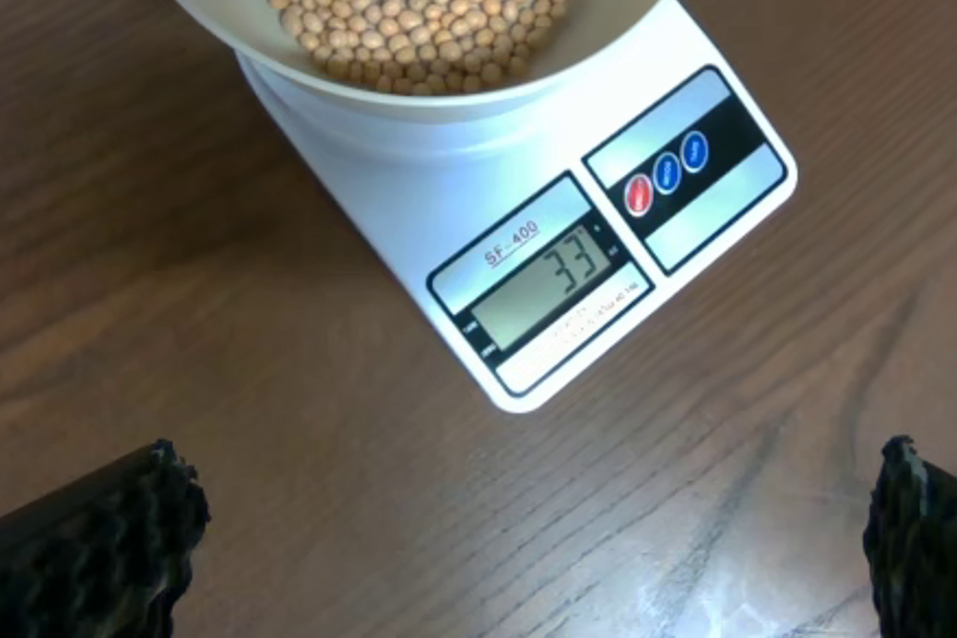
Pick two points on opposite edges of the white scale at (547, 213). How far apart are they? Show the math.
Real span ≈ 15.1 cm
Opposite edges: (371, 246), (680, 9)
Apparent span = √((680 - 371)² + (246 - 9)²) = 389 px
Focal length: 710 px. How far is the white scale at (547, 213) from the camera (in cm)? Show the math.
Depth = focal length · real span / apparent span = 710 · 15.1 / 389 = 27.6 cm
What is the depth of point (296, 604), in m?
0.247
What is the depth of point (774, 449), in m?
0.279
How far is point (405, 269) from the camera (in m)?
0.251
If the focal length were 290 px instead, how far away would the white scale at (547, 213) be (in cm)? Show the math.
Depth = focal length · real span / apparent span = 290 · 15.1 / 389 = 11.3 cm
